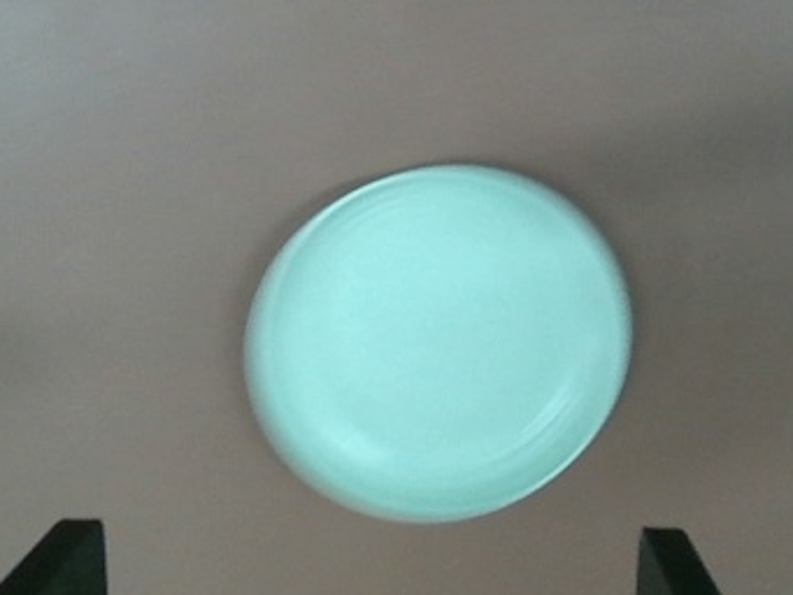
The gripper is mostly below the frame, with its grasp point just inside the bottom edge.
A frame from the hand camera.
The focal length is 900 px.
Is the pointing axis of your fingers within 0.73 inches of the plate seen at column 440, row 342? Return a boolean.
false
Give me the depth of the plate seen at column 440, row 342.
I'd say 20 inches.
